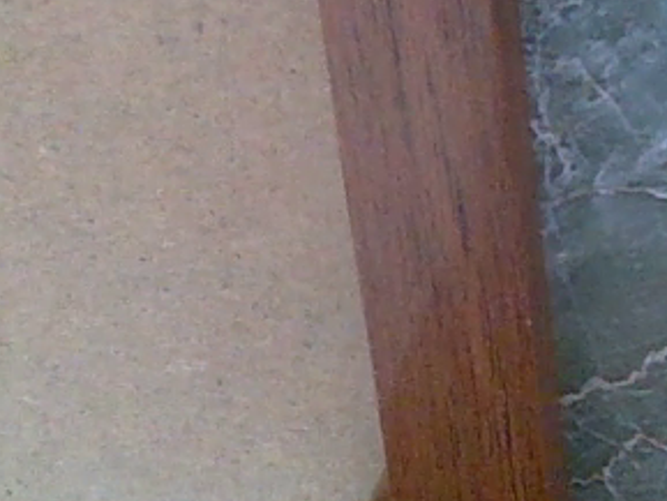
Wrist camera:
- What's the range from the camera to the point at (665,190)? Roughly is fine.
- 9 cm
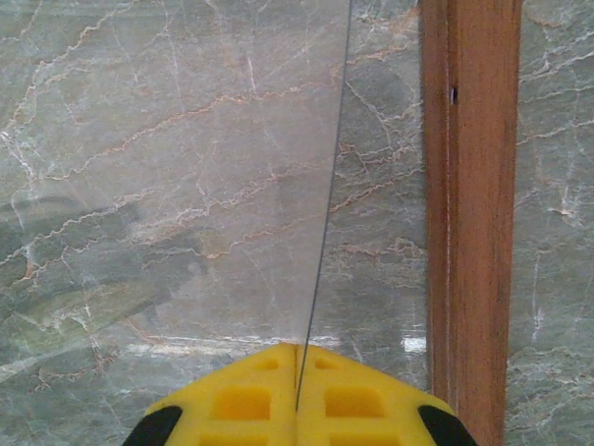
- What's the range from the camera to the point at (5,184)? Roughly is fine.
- 14 cm
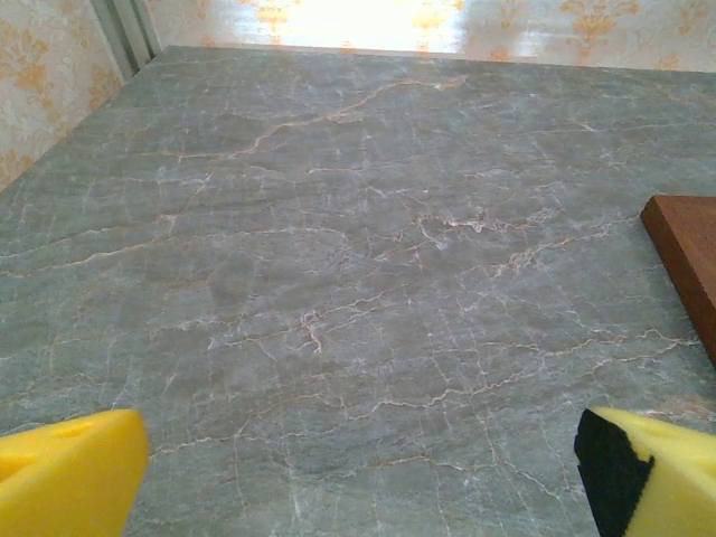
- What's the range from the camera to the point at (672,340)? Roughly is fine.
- 19 cm
